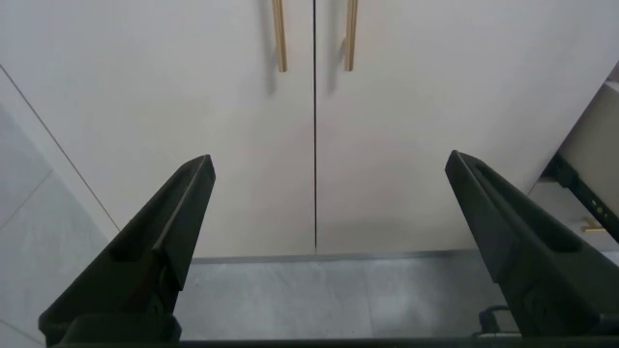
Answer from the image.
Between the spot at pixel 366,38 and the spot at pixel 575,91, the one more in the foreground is the spot at pixel 366,38.
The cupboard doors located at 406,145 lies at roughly 0.441 m from the camera.
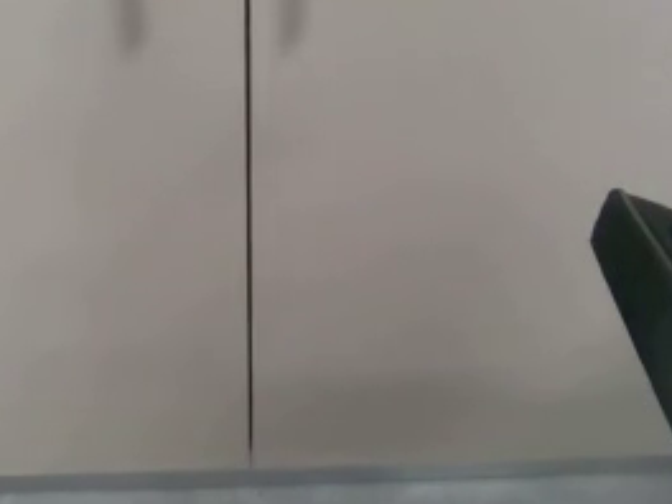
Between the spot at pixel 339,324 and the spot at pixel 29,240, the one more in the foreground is the spot at pixel 29,240.
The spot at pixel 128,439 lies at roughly 0.579 m from the camera.
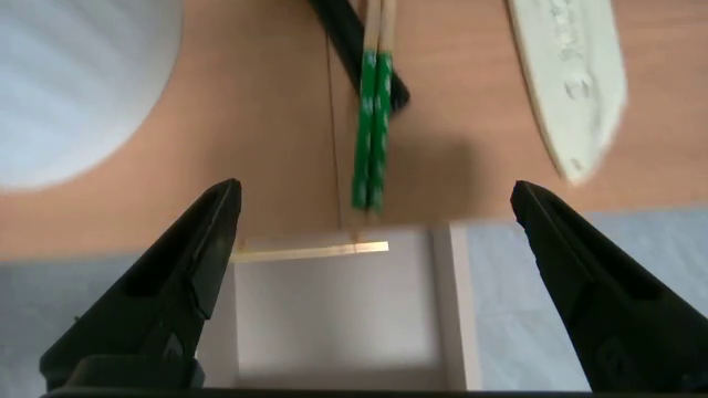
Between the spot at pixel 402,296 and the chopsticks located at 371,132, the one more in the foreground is the chopsticks located at 371,132.
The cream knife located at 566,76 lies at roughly 0.158 m from the camera.
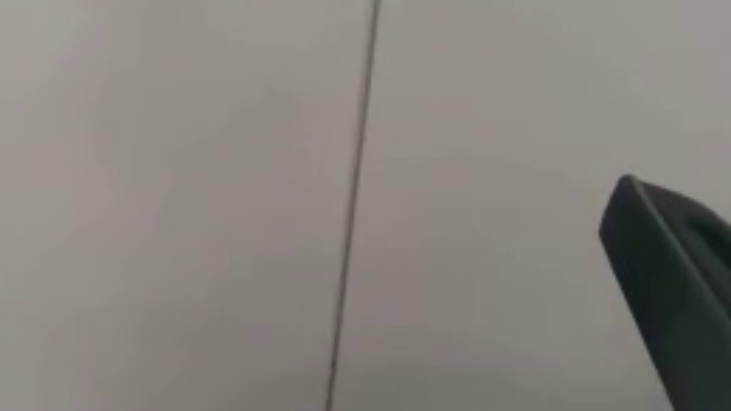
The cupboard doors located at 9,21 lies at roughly 0.434 m from the camera.
